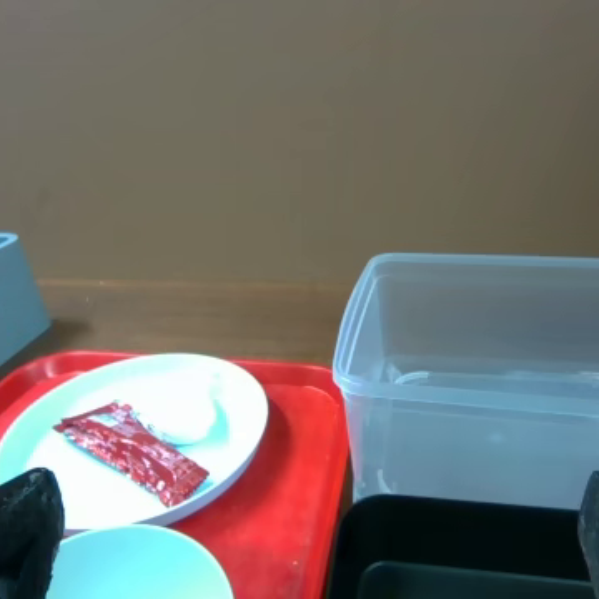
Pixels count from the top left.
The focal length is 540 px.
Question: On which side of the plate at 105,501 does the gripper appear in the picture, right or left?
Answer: Right

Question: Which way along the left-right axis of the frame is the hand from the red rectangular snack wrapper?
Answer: Right

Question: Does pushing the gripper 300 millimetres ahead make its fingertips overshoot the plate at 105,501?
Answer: Yes

